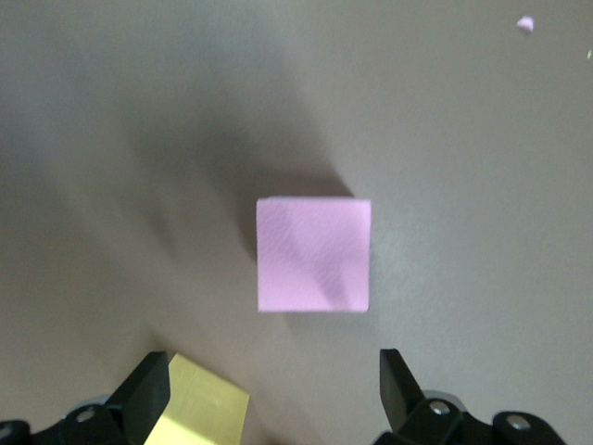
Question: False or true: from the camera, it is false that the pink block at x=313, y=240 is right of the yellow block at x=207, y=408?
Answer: false

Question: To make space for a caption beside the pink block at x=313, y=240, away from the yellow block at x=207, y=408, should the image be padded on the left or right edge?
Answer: right

